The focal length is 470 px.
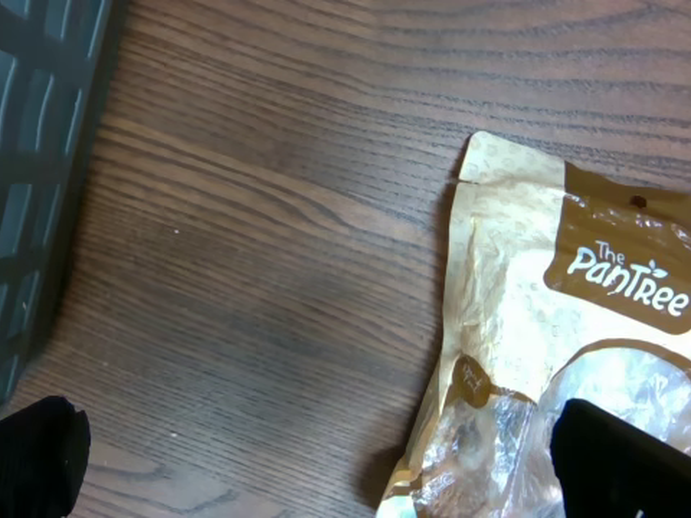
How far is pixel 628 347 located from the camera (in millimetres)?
215

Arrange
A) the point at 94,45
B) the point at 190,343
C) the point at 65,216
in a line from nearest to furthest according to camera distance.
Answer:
the point at 94,45
the point at 65,216
the point at 190,343

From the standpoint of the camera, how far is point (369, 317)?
0.231 metres

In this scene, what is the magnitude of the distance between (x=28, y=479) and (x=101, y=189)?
17.3 centimetres

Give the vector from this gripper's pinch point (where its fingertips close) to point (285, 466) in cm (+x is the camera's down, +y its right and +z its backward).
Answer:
(7.4, -2.2, -14.4)

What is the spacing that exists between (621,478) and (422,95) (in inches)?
7.04

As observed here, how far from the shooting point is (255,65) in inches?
8.41

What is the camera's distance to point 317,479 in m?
0.240

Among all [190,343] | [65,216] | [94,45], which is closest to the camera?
[94,45]

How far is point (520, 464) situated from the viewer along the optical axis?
0.206 meters

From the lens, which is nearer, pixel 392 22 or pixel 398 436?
pixel 392 22

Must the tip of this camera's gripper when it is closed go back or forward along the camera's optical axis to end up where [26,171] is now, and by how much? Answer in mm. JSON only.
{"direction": "forward", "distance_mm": 49}

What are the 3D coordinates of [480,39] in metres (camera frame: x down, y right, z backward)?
(-0.099, 0.060, -0.217)

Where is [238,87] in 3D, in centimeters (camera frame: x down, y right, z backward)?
(-8.0, -5.0, -21.4)

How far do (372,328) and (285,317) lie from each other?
0.043 m

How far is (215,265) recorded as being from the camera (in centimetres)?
22.4

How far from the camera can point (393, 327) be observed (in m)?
0.232

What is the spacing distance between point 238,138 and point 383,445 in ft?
0.552

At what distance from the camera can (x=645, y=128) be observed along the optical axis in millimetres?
225

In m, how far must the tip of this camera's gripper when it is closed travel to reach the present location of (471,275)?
0.129

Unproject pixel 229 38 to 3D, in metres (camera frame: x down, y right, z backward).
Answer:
(-0.102, -0.054, -0.212)

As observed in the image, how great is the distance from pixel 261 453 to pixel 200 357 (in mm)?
59

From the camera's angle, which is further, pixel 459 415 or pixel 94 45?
pixel 459 415

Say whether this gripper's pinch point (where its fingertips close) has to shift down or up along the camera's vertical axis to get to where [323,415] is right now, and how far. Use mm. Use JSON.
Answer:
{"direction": "down", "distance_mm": 45}

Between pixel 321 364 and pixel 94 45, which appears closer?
pixel 94 45

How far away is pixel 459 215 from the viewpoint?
207 millimetres

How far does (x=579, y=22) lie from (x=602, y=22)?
10 millimetres
